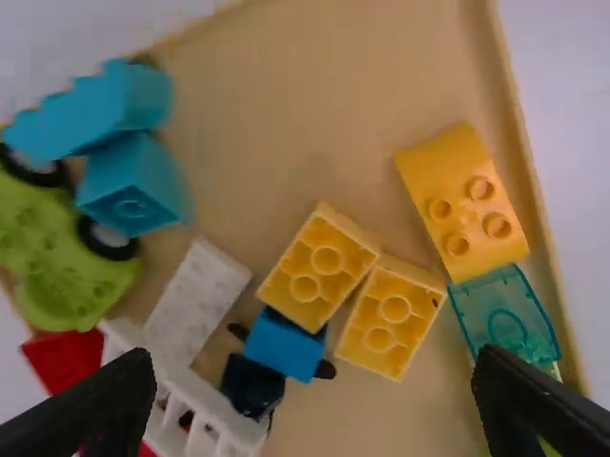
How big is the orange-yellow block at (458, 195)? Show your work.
Real size ≈ 6.0 cm
Opposite edges: (433, 137), (492, 270)
Size in the image = √((492 - 433)² + (270 - 137)²) = 145 px
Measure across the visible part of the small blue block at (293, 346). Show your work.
Real size ≈ 3.3 cm
Opposite edges: (250, 332), (322, 356)
Size in the image = √((322 - 250)² + (356 - 332)²) = 76 px
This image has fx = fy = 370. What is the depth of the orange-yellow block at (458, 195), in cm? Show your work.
Distance from the camera = focal length × real size / size in the image = 370 × 6.0 / 145 = 15.3 cm
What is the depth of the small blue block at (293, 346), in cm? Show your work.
Distance from the camera = focal length × real size / size in the image = 370 × 3.3 / 76 = 16.1 cm
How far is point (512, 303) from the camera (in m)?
0.15
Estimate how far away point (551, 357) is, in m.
0.15
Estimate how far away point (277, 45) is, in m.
0.16
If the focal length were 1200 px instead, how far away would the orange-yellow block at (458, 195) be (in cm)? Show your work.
Distance from the camera = focal length × real size / size in the image = 1200 × 6.0 / 145 = 49.7 cm
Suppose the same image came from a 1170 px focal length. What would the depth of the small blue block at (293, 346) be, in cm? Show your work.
Distance from the camera = focal length × real size / size in the image = 1170 × 3.3 / 76 = 50.8 cm
